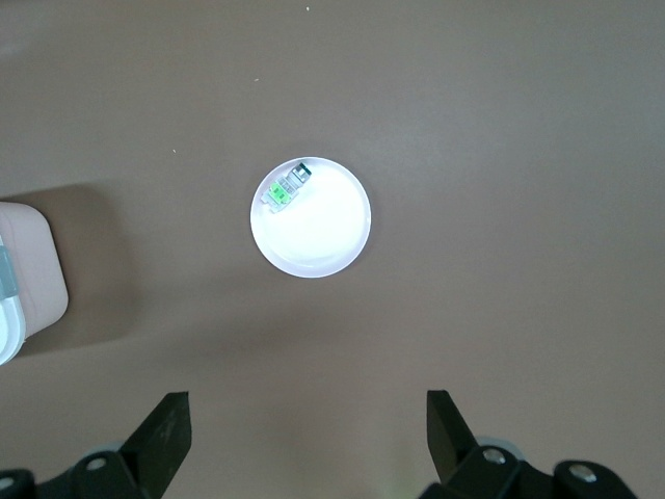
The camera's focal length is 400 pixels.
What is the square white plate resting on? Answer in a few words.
The plate is round; it's on a plain grey-brown surface.
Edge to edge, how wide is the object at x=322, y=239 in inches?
7.4 inches
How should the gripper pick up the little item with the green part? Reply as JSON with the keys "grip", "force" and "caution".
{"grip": "pinch it across its narrow sides", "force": "gentle", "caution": "avoid pushing or tipping what it rests on"}
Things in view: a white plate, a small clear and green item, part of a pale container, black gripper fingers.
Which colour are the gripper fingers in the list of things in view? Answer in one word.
Black
